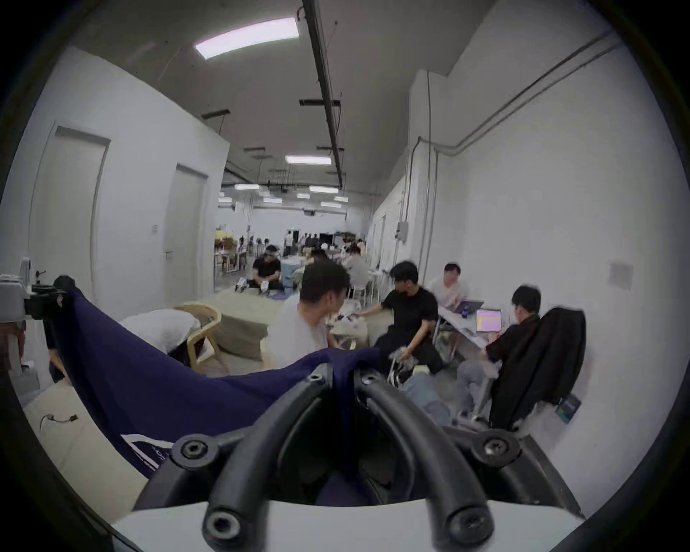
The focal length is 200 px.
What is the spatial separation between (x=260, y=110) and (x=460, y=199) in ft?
18.715

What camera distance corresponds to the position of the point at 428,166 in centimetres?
303.5

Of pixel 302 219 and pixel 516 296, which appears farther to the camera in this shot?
pixel 302 219

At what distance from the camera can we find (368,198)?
6.536 m

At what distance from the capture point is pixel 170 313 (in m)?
1.038

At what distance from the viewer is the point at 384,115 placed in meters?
4.348

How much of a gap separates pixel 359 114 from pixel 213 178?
413.8 centimetres

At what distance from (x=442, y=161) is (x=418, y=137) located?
657 millimetres

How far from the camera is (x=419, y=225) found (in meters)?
3.220

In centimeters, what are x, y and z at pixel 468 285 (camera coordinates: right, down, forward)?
(160.8, 11.0, 234.7)

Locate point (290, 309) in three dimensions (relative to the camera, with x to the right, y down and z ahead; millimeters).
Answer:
(-259, 157, 949)

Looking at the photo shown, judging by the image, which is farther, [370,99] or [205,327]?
[370,99]

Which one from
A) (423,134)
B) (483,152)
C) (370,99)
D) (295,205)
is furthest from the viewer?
(295,205)

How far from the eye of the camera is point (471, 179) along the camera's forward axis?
7.620 feet

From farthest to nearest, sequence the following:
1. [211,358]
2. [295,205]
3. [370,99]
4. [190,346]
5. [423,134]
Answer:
[295,205] > [370,99] > [423,134] > [211,358] > [190,346]

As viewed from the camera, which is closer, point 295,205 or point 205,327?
point 205,327

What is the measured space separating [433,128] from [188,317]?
14.508 feet

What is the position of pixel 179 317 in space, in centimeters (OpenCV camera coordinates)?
(-112.1, 27.7, 107.6)

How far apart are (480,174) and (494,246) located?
1049mm

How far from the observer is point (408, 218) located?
3.429 meters

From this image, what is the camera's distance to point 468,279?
2.360m

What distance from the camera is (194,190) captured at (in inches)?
101.87

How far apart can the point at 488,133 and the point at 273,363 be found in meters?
3.269
